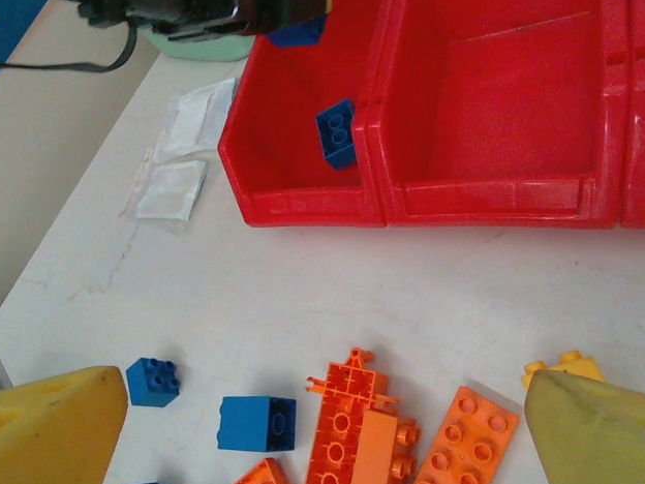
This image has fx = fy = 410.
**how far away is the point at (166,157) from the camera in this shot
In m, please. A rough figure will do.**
0.46 metres

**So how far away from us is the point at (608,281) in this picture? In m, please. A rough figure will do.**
0.21 metres

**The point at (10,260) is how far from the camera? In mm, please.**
592 millimetres

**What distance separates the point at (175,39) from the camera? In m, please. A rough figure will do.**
0.23 metres

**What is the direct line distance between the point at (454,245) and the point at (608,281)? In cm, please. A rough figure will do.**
8 centimetres

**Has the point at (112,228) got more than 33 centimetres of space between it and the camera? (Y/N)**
Y

